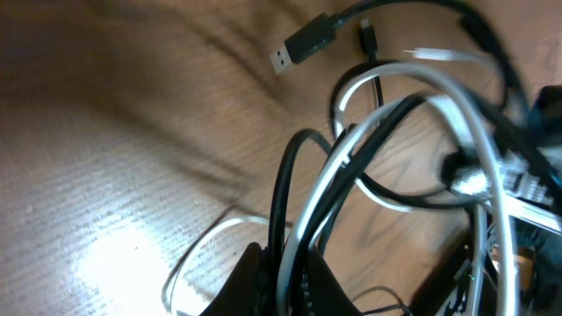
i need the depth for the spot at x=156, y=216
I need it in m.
0.156 m.
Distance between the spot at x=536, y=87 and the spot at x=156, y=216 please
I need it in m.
0.751 m.
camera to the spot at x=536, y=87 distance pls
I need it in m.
0.582 m.
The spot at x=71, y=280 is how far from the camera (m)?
0.136 m.
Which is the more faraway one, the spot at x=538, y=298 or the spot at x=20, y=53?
The spot at x=538, y=298.
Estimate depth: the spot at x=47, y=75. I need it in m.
0.119 m.
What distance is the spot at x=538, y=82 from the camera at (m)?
0.586 m.
